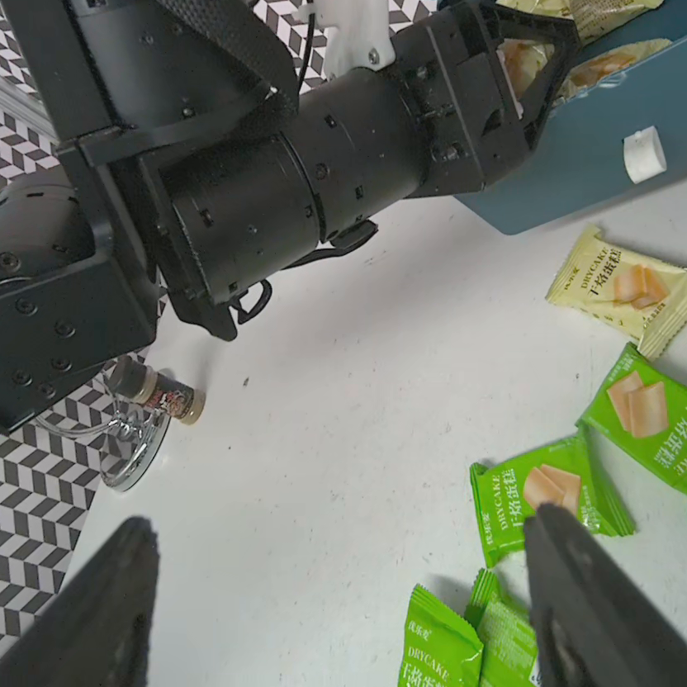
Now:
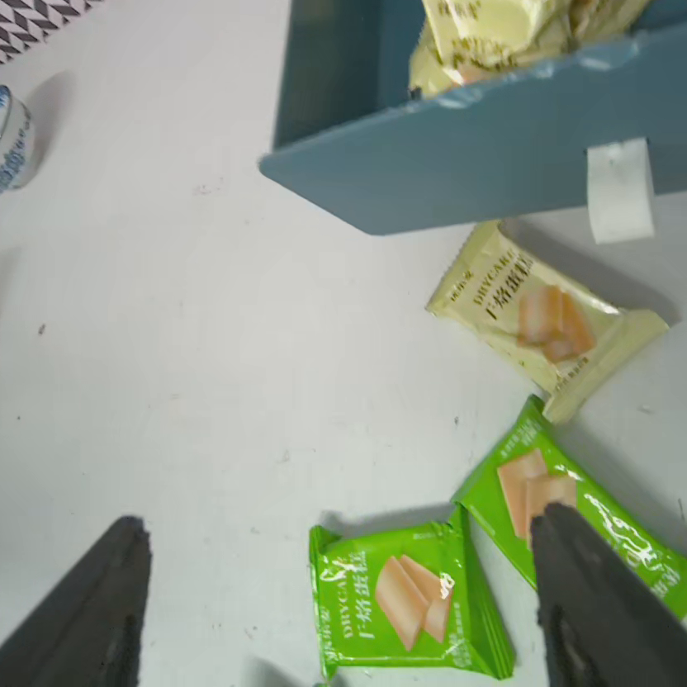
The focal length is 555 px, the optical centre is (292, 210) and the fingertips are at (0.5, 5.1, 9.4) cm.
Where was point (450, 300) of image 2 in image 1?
[563, 290]
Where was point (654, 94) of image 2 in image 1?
[655, 98]
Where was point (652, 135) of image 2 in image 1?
[660, 123]
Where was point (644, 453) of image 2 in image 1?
out of view
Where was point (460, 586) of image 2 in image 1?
[586, 475]
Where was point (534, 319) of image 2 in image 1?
[625, 288]
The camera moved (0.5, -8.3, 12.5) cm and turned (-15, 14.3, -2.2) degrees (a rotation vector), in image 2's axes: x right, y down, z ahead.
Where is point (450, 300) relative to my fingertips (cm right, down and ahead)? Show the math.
Same point in image 1: (563, 290)
Lens distortion: small
Corrected for the turn = (563, 290) rotated by (15, -14.3, 2.2) degrees = (406, 150)
Parallax in y = 150 − 300 = -150 px
Pixels from centre = 150 − 210 = -60 px
Depth = (focal length × move down − pixels from centre × move ahead) / parallax = (555 × (-8.3) − (-60) × 12.5) / (-150) = (-4606.5 − (-750)) / (-150) = -3856.5 / (-150) = 25.7 cm
Right of the camera ≈ 7.3 cm
Down from the camera ≈ 3.9 cm
From the fingertips = (right, down, depth) − fingertips = (7.3, 3.9, 25.7) − (0.5, 5.1, 9.4) = (6.8, -1.2, 16.3) cm
If I closed now, would that point be between the fingertips? no
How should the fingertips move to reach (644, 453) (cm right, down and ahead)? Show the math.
Same point in image 1: out of view, so can't triangulate
Depth by eye ≈ 19.8 cm
Right of the camera ≈ 12.5 cm
Down from the camera ≈ 8.1 cm
From the fingertips = (right, down, depth) − fingertips = (12.5, 8.1, 19.8) − (0.5, 5.1, 9.4) = (12.0, 3.0, 10.4) cm
If I closed now, would that point be between the fingertips? no
